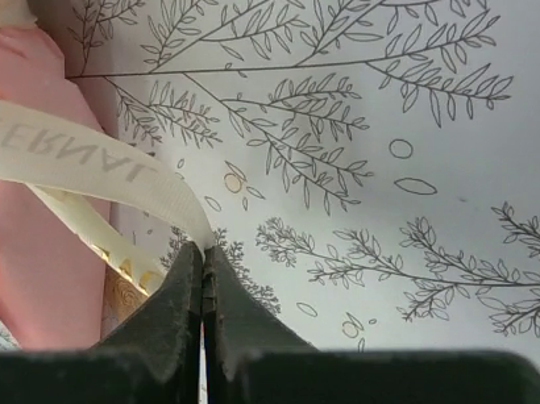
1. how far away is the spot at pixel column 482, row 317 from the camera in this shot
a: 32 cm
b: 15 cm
b
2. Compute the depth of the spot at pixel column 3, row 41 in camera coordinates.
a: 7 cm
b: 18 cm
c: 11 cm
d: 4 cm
b
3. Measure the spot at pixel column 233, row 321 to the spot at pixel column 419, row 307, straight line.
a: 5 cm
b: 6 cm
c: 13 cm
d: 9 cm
d
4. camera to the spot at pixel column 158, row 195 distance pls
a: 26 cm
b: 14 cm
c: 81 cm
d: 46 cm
b
